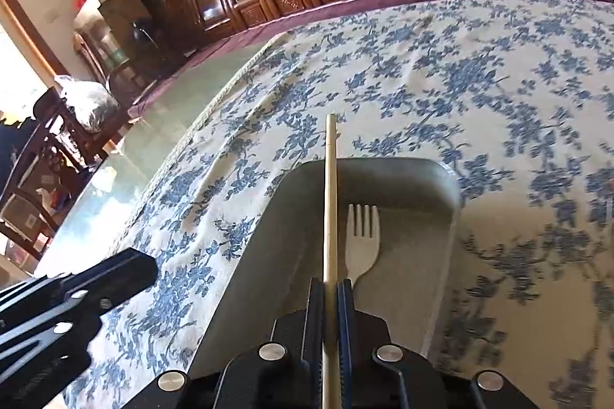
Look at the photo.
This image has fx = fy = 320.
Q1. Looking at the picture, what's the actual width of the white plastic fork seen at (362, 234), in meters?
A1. 0.024 m

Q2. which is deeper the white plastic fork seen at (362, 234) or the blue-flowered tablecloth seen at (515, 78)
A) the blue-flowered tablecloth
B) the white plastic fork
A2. A

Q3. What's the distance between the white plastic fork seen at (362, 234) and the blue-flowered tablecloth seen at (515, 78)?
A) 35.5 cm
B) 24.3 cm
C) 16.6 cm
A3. B

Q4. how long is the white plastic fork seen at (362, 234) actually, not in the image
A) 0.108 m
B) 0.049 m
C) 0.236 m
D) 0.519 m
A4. B

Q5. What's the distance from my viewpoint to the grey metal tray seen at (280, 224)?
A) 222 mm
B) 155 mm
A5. A

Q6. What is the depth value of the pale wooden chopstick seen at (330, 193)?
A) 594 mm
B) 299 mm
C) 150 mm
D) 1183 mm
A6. C

